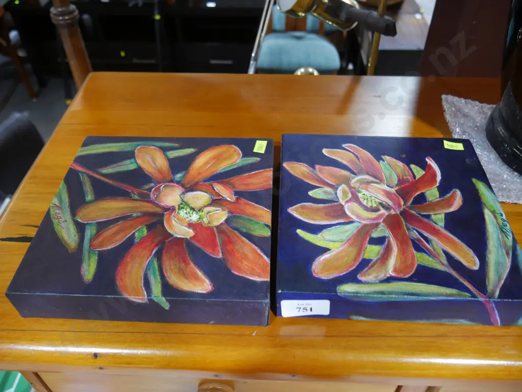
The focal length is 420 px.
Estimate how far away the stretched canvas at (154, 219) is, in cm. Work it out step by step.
Edge pixels: (5, 291), (270, 291)
Physical size ≈ 25.4 cm
Apparent size = 270 − 5 = 265 px
Depth = focal length × physical size / apparent size = 420 × 25.4 / 265 = 40.3 cm
